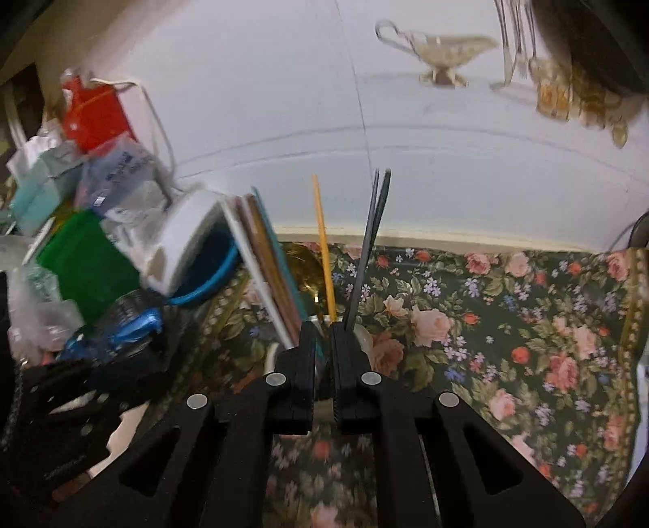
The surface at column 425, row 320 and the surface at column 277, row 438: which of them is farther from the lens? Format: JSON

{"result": "surface at column 425, row 320"}

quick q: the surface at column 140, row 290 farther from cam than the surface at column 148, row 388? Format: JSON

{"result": true}

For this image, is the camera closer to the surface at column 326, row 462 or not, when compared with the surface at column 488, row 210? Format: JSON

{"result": true}

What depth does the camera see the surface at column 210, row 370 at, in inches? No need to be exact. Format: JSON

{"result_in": 12}

